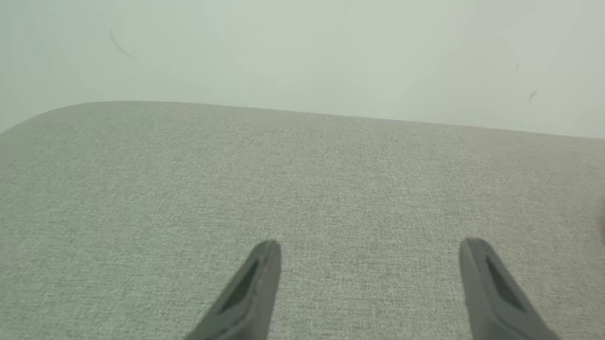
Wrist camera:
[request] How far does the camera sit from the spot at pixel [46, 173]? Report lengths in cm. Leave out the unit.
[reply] 36.4
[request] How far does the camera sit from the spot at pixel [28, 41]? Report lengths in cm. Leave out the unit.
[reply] 68.2
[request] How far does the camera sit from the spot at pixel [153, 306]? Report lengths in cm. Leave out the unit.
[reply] 23.0
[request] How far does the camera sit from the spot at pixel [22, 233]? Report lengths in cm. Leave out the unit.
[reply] 29.0
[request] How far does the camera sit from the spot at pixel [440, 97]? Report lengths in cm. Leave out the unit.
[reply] 63.8
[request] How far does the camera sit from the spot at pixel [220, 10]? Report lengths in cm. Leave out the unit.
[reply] 63.2
